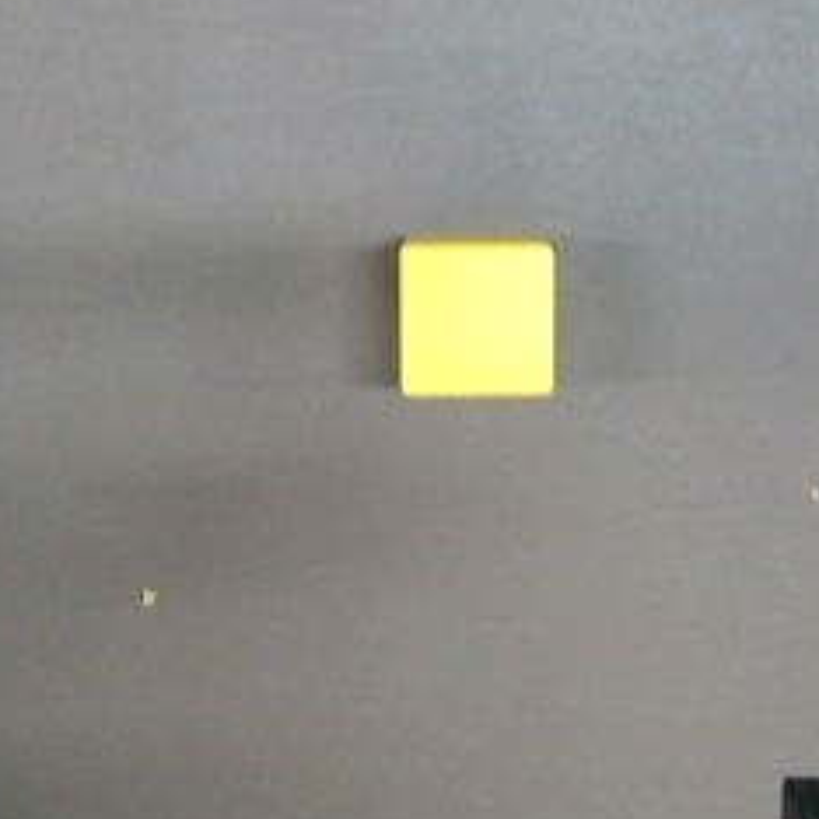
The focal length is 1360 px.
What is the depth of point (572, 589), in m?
0.498
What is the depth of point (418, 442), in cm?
49.0
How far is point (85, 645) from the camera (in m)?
0.497
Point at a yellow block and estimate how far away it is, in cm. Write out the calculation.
Position in the image: (477, 334)
Edges: (477, 239), (477, 397)
Span in the image = 397 - 239 = 158 px
Real span: about 5.1 cm
Distance from the camera = focal length * real span / span in the image = 1360 * 5.1 / 158 = 43.9 cm
